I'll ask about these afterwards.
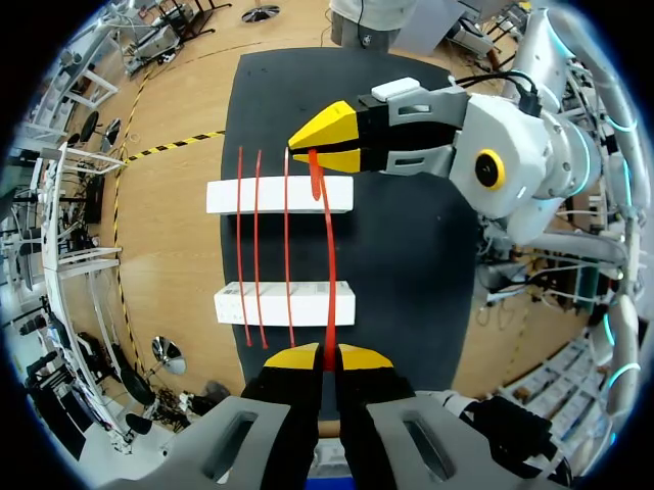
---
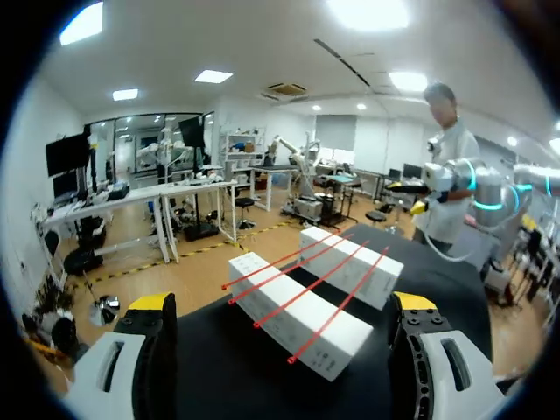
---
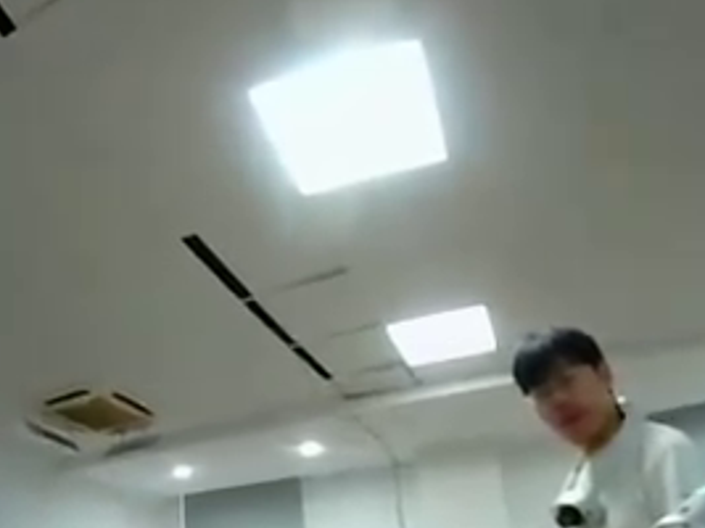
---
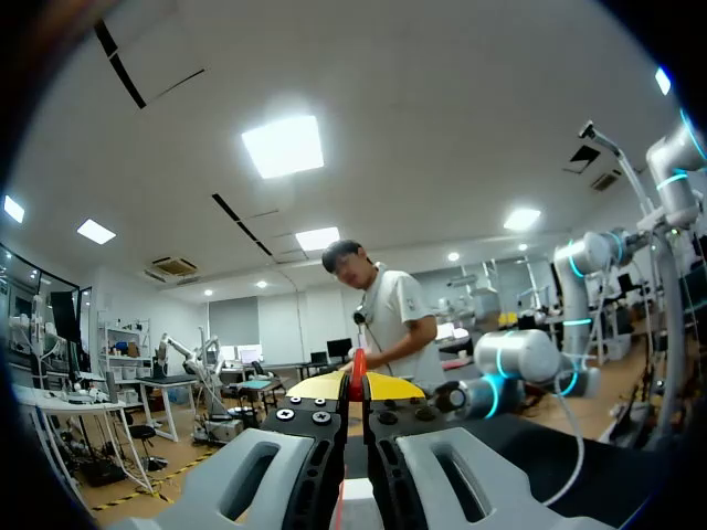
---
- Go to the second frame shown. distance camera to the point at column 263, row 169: 310.1 centimeters
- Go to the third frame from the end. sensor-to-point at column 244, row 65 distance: 230.6 centimeters
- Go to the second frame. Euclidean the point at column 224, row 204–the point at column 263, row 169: 110.5 centimeters
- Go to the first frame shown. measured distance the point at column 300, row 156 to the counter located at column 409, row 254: 44.3 centimeters
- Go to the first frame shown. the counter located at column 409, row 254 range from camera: 51.8 centimeters
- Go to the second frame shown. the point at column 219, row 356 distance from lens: 24.0 centimeters
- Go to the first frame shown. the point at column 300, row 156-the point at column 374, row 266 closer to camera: the point at column 300, row 156
